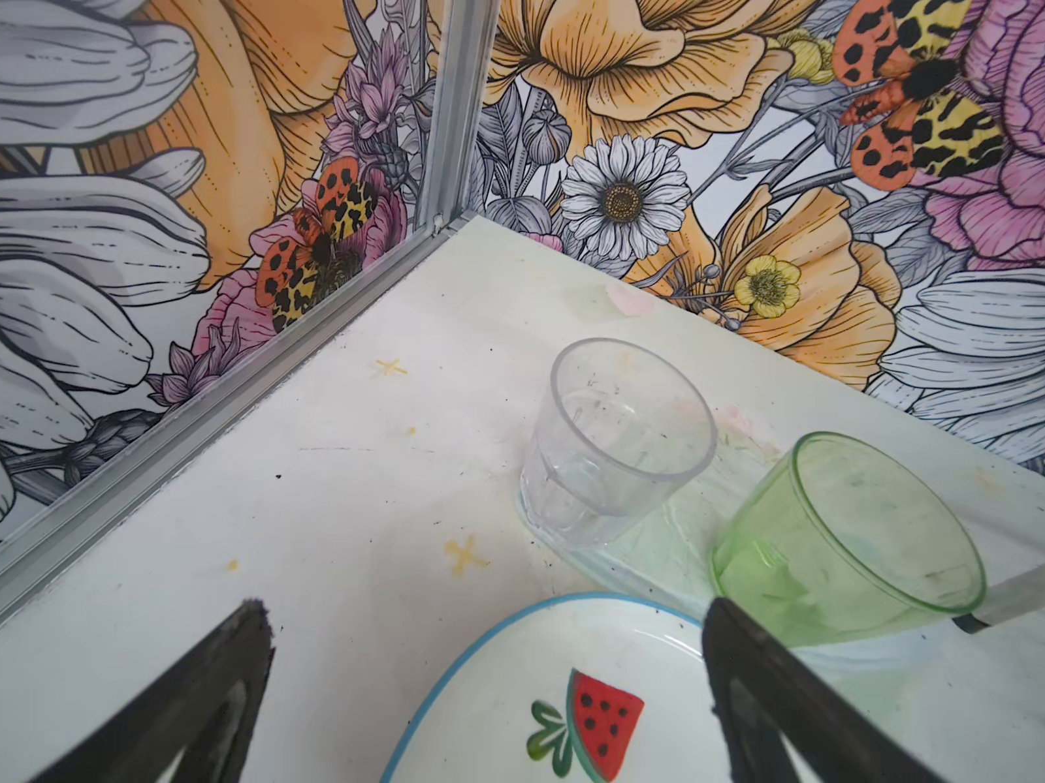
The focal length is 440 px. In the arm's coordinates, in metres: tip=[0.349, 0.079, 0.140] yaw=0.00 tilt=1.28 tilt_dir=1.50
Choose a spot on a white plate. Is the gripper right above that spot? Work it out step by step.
White plate: pixel (615, 637)
Spot straight below the gripper: (424, 737)
Offset right in the picture ~ 0.084 m
Offset up in the picture ~ 0.036 m
Picture right, in the arm's axes = (cos(yaw), sin(yaw)) = (cos(0.00), sin(0.00)) = (1.000, 0.000)
Picture up, in the arm's axes = (-sin(yaw), cos(yaw)) = (0.000, 1.000)
Move = offset right * picture right + offset up * picture up = 0.084 * (1.000, 0.000) + 0.036 * (0.000, 1.000) = (0.084, 0.036) m
Goal = tip + move = (0.349, 0.079) + (0.084, 0.036) = (0.433, 0.115) m
Length of the move = sqrt(0.084**2 + 0.036**2) = 0.091 m
Lined up (within 0.02 m)? 0.091 >= 0.02, so no
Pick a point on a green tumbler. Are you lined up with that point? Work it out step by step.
Green tumbler: pixel (846, 558)
Spot straight below the gripper: (424, 737)
Offset right in the picture ~ 0.159 m
Offset up in the picture ~ 0.047 m
Picture right, in the arm's axes = (cos(yaw), sin(yaw)) = (cos(0.00), sin(0.00)) = (1.000, 0.000)
Picture up, in the arm's axes = (-sin(yaw), cos(yaw)) = (0.000, 1.000)
Move = offset right * picture right + offset up * picture up = 0.159 * (1.000, 0.000) + 0.047 * (0.000, 1.000) = (0.159, 0.047) m
Goal = tip + move = (0.349, 0.079) + (0.159, 0.047) = (0.508, 0.126) m
Length of the move = sqrt(0.159**2 + 0.047**2) = 0.166 m
Lined up (within 0.02 m)? 0.166 >= 0.02, so no
